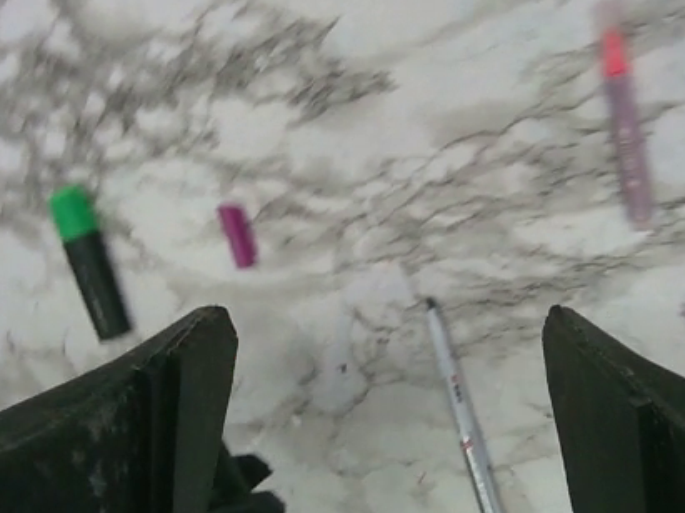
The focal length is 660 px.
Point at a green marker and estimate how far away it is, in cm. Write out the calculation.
Pixel: (70, 210)
Opposite edges: (63, 187), (117, 336)
Apparent span = √((117 - 63)² + (336 - 187)²) = 158 px
Physical span ≈ 10.7 cm
Depth = focal length × physical span / apparent span = 660 × 10.7 / 158 = 44.7 cm
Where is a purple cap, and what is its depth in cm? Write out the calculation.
Pixel: (234, 220)
Opposite edges: (229, 205), (249, 265)
Apparent span = √((249 - 229)² + (265 - 205)²) = 63 px
Physical span ≈ 3.9 cm
Depth = focal length × physical span / apparent span = 660 × 3.9 / 63 = 40.9 cm
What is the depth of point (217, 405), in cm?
13.5
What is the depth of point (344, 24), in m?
0.392
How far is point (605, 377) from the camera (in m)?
0.102
